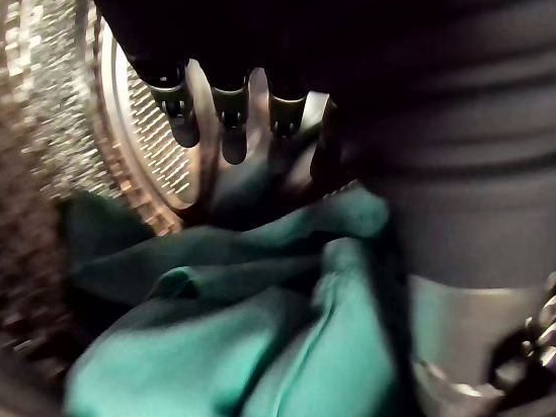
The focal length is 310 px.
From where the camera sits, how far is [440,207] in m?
0.075

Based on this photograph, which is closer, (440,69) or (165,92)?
(440,69)

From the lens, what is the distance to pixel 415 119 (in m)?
0.066

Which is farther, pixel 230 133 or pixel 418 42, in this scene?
pixel 230 133

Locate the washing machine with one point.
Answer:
(151, 161)

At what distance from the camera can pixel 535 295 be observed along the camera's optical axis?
79 mm

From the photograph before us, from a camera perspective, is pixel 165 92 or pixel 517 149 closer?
pixel 517 149

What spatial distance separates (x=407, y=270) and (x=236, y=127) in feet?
0.430

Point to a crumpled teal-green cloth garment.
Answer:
(261, 368)

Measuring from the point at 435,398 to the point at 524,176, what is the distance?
0.084 metres

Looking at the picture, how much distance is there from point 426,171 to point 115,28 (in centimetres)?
10.2

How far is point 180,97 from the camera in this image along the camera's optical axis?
0.147 meters

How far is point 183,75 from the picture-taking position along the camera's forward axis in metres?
0.130

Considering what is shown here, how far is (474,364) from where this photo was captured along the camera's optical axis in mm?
93

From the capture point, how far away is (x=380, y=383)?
11.0 centimetres

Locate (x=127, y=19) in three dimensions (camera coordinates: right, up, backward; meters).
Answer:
(-0.045, 0.056, -0.094)

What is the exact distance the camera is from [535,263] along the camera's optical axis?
7.4 centimetres

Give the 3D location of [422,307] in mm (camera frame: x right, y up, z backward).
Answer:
(46, -31, -94)
